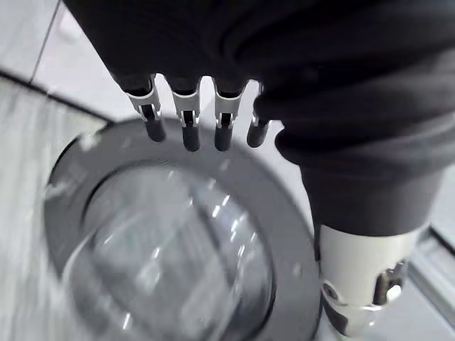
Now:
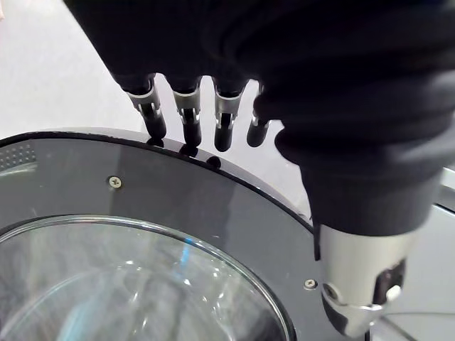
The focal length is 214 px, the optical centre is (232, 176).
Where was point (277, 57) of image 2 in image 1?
on the gripper
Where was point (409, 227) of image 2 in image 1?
on the gripper
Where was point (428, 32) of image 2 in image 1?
on the gripper
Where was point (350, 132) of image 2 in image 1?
on the gripper
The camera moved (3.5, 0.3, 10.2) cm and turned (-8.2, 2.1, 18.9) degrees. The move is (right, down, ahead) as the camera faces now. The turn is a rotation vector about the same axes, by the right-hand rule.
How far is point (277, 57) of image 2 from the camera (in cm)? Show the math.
Match in image 1: it moves with the camera, so can't triangulate
Estimated depth ~ 6.4 cm
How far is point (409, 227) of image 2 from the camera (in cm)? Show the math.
Match in image 1: it moves with the camera, so can't triangulate
Estimated depth ~ 7.3 cm
